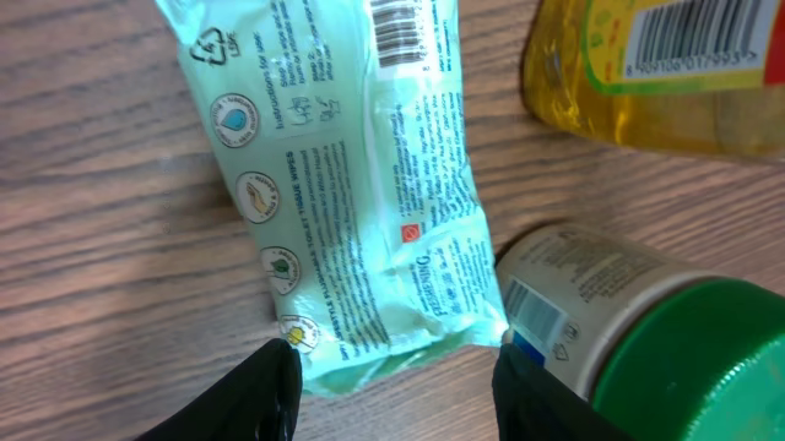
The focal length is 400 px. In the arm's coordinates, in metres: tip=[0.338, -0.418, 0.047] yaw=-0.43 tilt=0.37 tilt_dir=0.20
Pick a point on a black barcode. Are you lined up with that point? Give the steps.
Black barcode: pixel (401, 47)
Spot straight below the gripper: (375, 333)
Gap right in the picture ≈ 0.009 m
Gap up in the picture ≈ 0.074 m
Picture right, in the arm's axes = (cos(yaw), sin(yaw)) = (cos(-0.43), sin(-0.43)) = (0.909, -0.417)
Picture up, in the arm's axes = (-sin(yaw), cos(yaw)) = (0.417, 0.909)
Move = gap right × picture right + gap up × picture up = 0.009 × (0.909, -0.417) + 0.074 × (0.417, 0.909) = (0.039, 0.064) m
Target = tip + move = (0.338, -0.418) + (0.039, 0.064) = (0.377, -0.354) m
Distance to move = √(0.039² + 0.064²) = 0.075 m
Lined up (within 0.02 m)? 0.075 ≥ 0.02, so no
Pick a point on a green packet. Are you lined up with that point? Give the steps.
Green packet: pixel (323, 77)
Spot straight below the gripper: (375, 333)
Gap right in the picture ≈ -0.012 m
Gap up in the picture ≈ 0.066 m
Picture right, in the arm's axes = (cos(yaw), sin(yaw)) = (cos(-0.43), sin(-0.43)) = (0.909, -0.417)
Picture up, in the arm's axes = (-sin(yaw), cos(yaw)) = (0.417, 0.909)
Move = gap right × picture right + gap up × picture up = -0.012 × (0.909, -0.417) + 0.066 × (0.417, 0.909) = (0.017, 0.065) m
Target = tip + move = (0.338, -0.418) + (0.017, 0.065) = (0.355, -0.353) m
Distance to move = √(0.017² + 0.065²) = 0.067 m
Lined up (within 0.02 m)? 0.067 ≥ 0.02, so no
